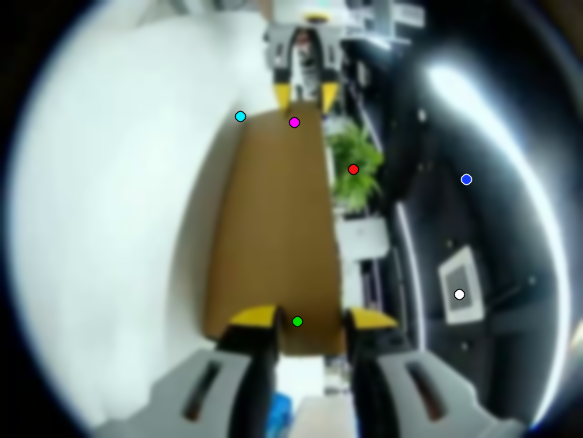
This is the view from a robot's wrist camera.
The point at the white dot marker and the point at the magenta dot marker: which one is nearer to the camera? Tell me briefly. It looks like the point at the magenta dot marker is nearer.
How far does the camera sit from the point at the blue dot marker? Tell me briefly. Looks like 72.0 in.
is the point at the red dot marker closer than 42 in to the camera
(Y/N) Y.
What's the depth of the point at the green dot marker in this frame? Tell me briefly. It's about 4.4 in away.
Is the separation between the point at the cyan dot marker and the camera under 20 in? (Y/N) Y.
